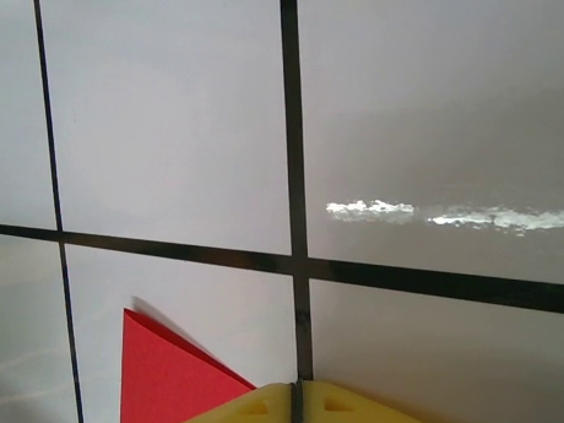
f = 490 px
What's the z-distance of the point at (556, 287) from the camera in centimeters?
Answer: 6.3 cm.
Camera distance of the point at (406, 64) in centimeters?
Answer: 7.4 cm.
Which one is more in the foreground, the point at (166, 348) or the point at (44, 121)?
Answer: The point at (166, 348).
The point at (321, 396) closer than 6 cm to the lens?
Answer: Nope.
